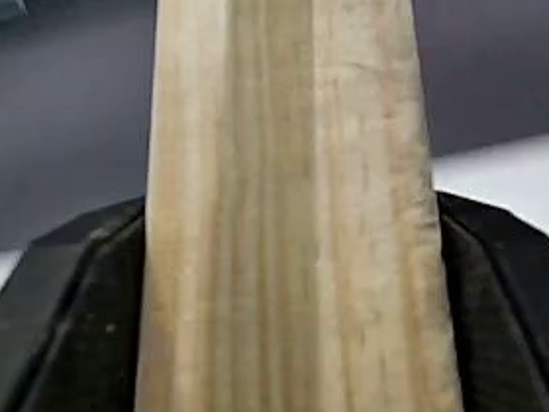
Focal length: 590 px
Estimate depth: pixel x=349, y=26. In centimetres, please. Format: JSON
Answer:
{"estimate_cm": 9.3}
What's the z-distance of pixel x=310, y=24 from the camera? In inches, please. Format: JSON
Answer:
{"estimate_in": 3.7}
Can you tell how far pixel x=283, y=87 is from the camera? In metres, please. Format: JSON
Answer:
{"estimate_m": 0.091}
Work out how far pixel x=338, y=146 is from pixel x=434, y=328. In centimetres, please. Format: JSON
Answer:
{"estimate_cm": 2.9}
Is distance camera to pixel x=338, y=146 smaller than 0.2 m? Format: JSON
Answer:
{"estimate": true}
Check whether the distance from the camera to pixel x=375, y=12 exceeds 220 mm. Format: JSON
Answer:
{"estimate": false}
